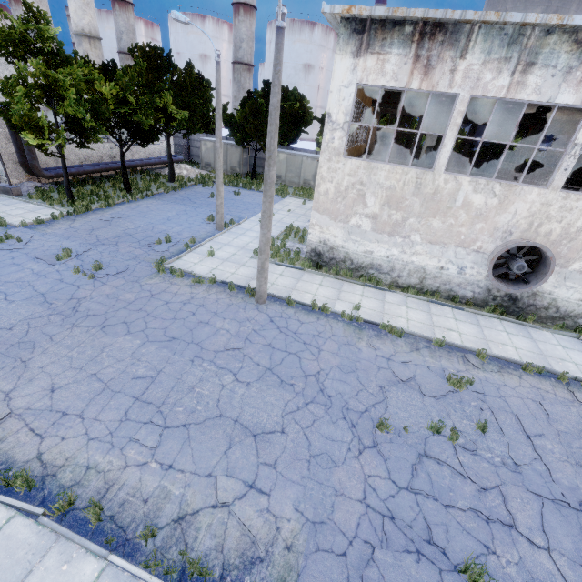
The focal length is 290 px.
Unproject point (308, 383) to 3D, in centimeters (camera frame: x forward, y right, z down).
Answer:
(850, 52, 270)

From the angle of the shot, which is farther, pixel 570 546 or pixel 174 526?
pixel 570 546

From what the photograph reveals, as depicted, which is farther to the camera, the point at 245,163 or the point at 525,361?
the point at 245,163

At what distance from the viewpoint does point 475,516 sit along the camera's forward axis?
19.5 feet

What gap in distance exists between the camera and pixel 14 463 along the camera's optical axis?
584 centimetres

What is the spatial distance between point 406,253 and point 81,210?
63.4ft

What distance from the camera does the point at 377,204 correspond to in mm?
12938

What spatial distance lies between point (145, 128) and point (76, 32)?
25.9 m

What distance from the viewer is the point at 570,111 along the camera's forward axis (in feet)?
68.5

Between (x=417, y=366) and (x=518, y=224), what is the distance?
7421mm

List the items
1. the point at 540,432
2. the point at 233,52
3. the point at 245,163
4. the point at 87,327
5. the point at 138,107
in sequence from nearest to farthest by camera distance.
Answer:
1. the point at 540,432
2. the point at 87,327
3. the point at 138,107
4. the point at 245,163
5. the point at 233,52

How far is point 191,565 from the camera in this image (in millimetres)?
4469

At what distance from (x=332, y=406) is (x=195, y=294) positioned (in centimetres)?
706

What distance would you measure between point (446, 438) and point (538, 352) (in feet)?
22.2

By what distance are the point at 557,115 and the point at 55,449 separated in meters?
35.5

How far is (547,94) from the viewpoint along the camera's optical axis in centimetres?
973

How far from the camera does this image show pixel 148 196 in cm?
2294

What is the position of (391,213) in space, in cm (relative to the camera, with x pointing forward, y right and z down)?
(1294, 447, -346)

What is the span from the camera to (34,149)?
20.0m

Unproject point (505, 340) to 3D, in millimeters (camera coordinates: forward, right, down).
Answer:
(11531, 8486, 1964)

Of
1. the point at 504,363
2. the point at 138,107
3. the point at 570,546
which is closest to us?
the point at 570,546

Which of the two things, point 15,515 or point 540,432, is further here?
point 540,432

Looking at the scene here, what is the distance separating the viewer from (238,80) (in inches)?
2894
